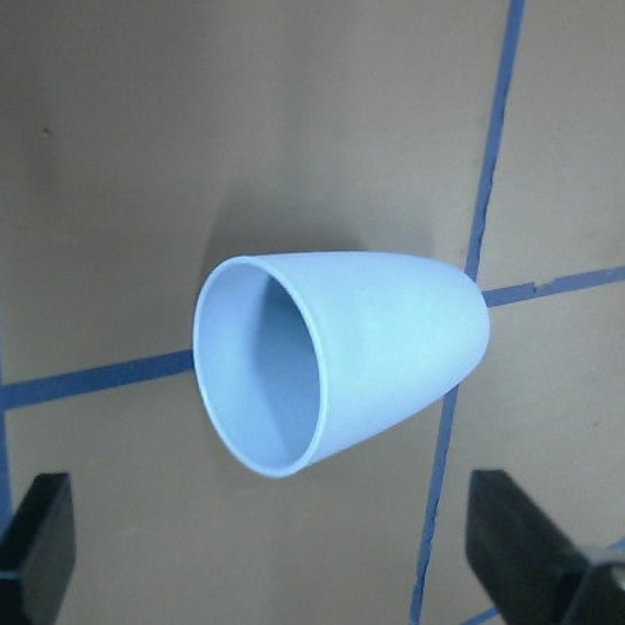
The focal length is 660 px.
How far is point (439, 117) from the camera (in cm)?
29.7
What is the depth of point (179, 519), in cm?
29.8
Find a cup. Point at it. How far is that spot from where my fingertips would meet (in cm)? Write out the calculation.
Where the fingertips would meet: at (269, 486), depth: about 15.9 cm
Cup: at (328, 346), depth: about 20.8 cm
Forward = object depth - fingertip depth = 20.8 - 15.9 = 4.9 cm
Right of the fingertips: about 2.2 cm
Down from the fingertips: about -3.2 cm
Total distance = sqrt(forward^2 + right^2 + down^2) = sqrt(4.9^2 + 2.2^2 + (-3.2)^2) = 6.3 cm
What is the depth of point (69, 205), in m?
0.23
